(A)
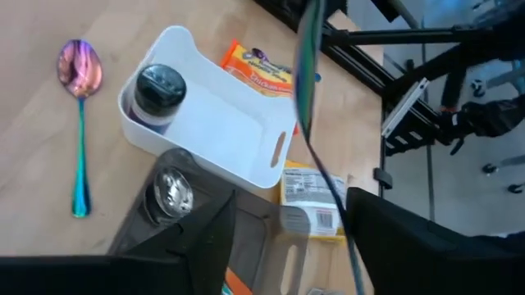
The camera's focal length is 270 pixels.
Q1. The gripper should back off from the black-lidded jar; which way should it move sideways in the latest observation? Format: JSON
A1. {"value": "right"}

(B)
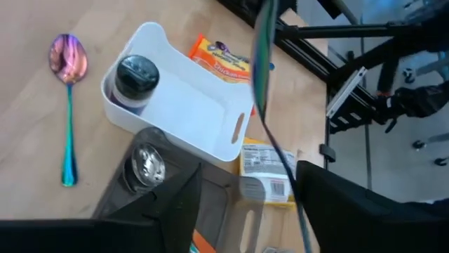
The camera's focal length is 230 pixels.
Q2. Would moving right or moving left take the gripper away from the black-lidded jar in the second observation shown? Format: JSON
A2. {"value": "right"}

